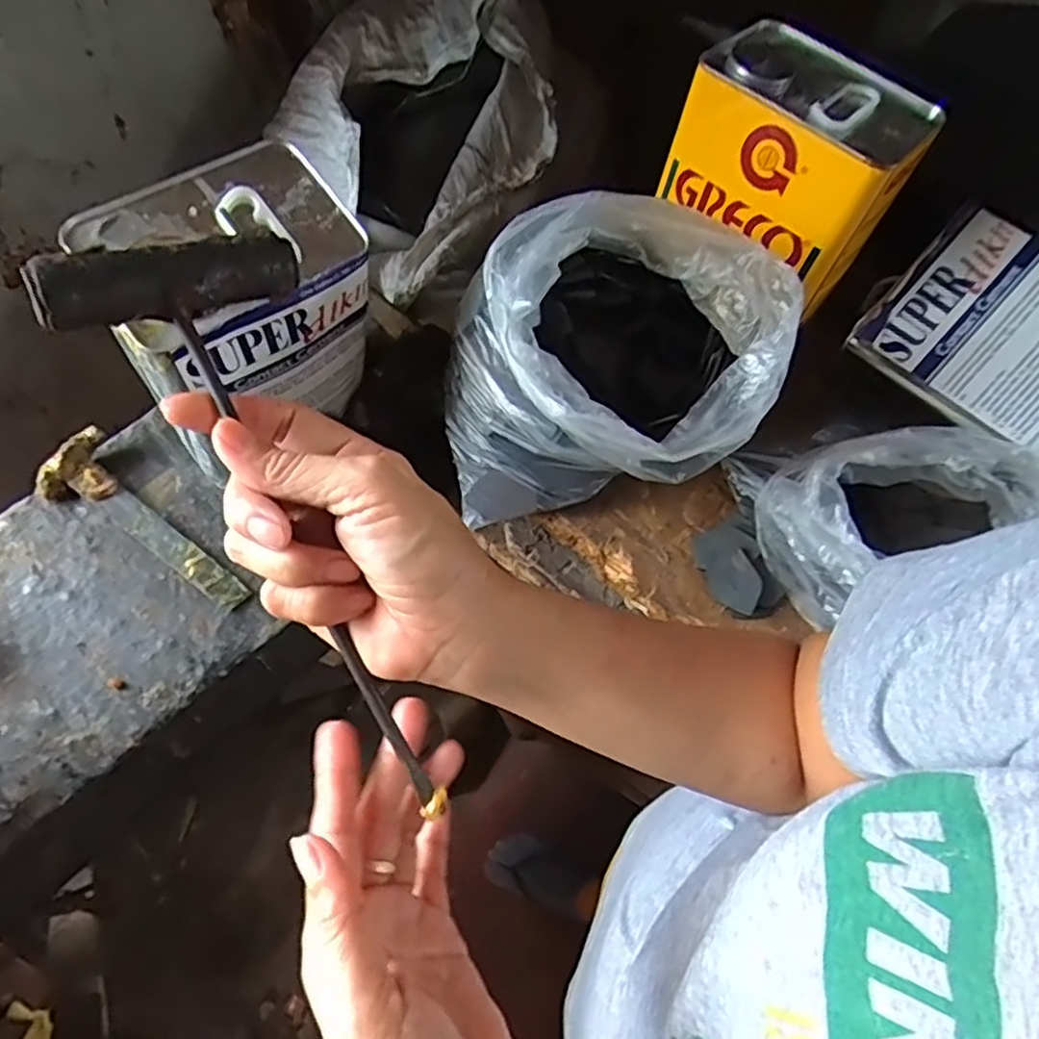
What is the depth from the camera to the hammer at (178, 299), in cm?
25.9
